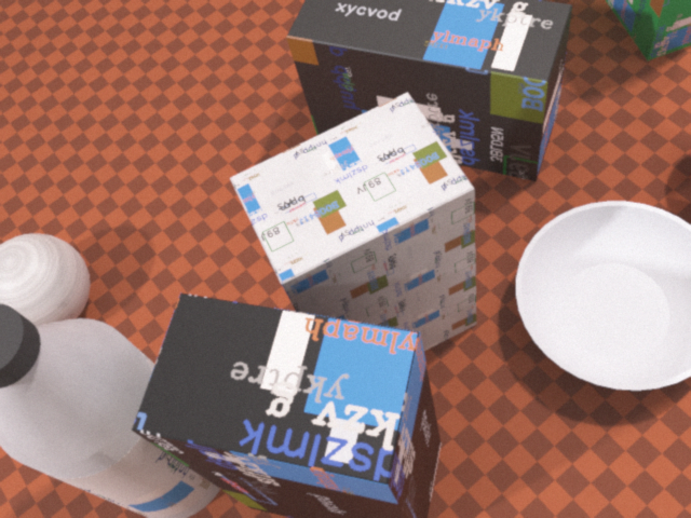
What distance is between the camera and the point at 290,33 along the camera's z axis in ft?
1.554

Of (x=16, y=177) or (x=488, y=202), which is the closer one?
(x=488, y=202)

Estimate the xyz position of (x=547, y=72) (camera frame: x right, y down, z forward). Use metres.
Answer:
(0.113, -0.104, 0.429)

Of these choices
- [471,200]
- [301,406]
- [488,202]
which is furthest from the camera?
[488,202]

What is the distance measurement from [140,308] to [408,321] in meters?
0.197

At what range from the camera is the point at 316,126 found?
552 mm

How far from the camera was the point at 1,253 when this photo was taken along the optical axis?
0.477 meters

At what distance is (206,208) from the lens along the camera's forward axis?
548 millimetres

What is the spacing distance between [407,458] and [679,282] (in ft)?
0.779

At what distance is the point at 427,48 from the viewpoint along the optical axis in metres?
0.451

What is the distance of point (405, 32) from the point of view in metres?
0.459

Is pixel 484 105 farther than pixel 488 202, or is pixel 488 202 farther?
pixel 488 202

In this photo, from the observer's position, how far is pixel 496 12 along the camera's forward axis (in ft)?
1.495

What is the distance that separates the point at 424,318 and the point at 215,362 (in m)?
0.163

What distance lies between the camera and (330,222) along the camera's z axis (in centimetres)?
34.1

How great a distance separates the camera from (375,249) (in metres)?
0.343

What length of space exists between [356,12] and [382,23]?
19mm

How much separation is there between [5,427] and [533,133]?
33.2cm

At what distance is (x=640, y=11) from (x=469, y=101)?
6.42 inches

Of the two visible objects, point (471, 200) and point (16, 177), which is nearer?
point (471, 200)

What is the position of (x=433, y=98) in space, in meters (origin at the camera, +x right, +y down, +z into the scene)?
(0.054, -0.099, 0.476)

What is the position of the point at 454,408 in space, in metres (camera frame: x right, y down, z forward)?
(0.064, 0.088, 0.454)

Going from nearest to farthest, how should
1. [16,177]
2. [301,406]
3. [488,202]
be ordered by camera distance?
1. [301,406]
2. [488,202]
3. [16,177]
